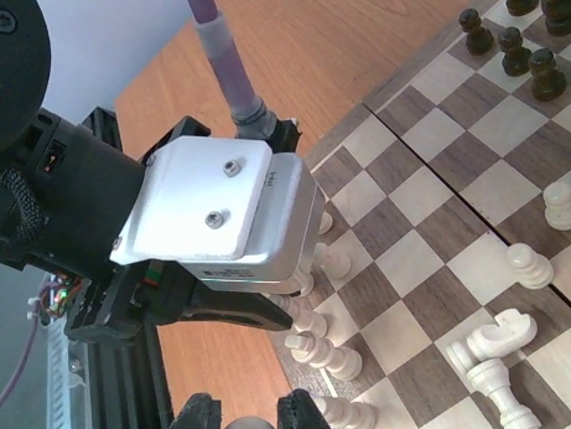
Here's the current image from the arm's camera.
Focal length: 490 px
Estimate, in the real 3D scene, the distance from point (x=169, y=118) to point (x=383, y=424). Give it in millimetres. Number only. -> 444
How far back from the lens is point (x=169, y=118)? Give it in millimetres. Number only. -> 580
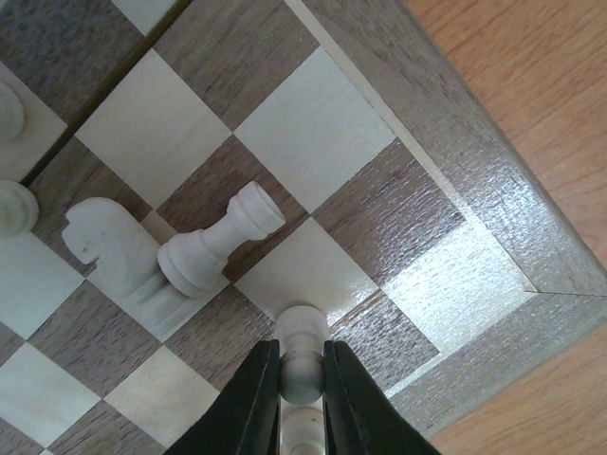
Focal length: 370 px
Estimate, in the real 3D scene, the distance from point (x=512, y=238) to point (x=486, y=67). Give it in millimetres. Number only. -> 54
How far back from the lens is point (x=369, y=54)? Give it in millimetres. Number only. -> 90
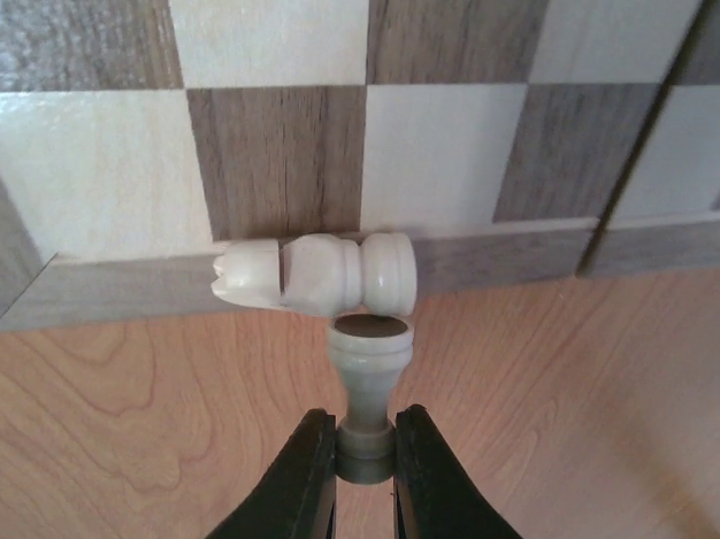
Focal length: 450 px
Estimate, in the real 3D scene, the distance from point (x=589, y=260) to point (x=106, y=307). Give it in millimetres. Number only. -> 115
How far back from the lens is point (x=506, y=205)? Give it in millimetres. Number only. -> 98
